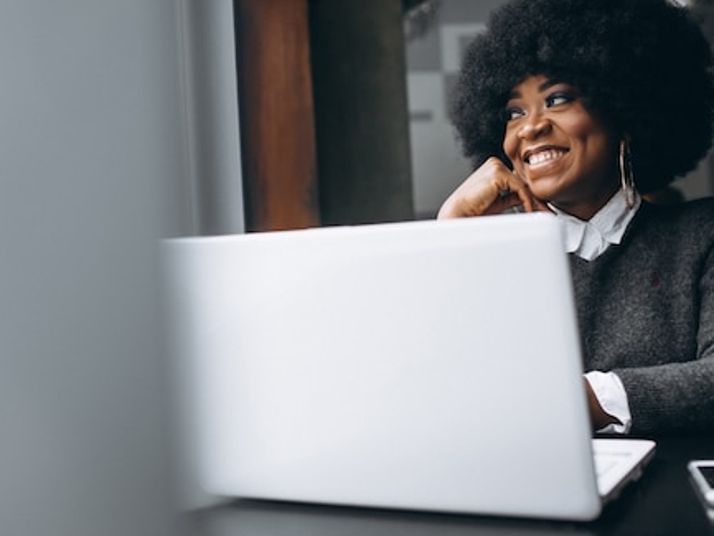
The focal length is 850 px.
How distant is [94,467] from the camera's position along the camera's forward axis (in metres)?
0.41

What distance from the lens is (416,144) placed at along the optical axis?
13.4 ft

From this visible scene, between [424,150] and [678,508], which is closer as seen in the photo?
[678,508]

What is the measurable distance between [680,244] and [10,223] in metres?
1.30

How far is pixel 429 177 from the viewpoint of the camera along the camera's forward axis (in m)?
4.05

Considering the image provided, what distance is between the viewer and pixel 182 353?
445 mm

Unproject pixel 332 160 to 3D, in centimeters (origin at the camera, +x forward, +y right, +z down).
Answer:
(275, -8, -35)

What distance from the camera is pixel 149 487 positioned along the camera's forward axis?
42 centimetres

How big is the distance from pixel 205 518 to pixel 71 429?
431 millimetres

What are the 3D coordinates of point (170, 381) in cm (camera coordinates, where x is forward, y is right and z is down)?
(43, -9, 6)

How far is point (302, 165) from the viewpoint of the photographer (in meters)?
2.25

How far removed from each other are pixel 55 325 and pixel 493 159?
1258 millimetres

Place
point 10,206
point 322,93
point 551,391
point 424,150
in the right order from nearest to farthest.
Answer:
point 10,206 → point 551,391 → point 322,93 → point 424,150

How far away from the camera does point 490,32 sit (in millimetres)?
1683

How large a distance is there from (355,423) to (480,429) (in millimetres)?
110

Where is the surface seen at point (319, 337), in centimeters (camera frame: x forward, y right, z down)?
(74, -3, 6)

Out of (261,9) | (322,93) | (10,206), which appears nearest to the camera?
(10,206)

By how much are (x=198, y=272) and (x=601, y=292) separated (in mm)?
952

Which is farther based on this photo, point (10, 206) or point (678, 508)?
point (678, 508)

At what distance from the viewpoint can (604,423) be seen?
107 centimetres

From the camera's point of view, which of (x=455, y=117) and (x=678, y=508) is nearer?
(x=678, y=508)

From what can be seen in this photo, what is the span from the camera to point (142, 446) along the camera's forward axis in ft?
1.39

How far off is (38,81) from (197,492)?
1.70ft
